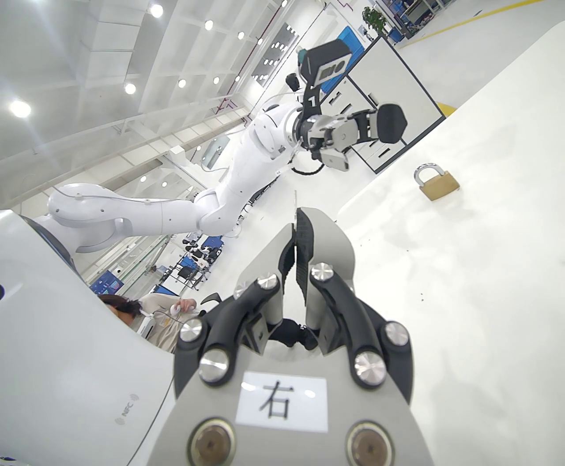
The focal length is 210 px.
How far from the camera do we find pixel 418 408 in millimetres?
177

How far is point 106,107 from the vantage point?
3.489 meters

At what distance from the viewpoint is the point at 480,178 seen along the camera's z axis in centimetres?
27.6

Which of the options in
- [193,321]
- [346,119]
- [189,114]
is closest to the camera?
[193,321]

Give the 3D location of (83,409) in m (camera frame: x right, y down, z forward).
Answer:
(-0.262, 0.243, 0.230)

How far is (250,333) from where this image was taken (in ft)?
0.244

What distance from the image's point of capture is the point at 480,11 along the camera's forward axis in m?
2.544

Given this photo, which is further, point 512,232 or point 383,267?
point 383,267

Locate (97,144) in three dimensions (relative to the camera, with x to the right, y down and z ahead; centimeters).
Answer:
(-370.8, -152.2, 385.8)

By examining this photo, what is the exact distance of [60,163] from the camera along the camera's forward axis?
3.408 meters

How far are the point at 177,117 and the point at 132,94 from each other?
142.8 centimetres

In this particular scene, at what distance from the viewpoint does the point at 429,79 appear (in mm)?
2686

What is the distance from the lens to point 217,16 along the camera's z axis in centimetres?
401.6

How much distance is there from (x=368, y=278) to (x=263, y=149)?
32.8 cm

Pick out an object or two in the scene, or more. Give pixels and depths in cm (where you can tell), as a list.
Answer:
- key [295,204]
- lock [438,182]: 30.5 cm

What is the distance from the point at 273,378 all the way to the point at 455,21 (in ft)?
17.774

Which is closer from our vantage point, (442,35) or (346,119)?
(346,119)

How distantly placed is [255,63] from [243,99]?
1.025m
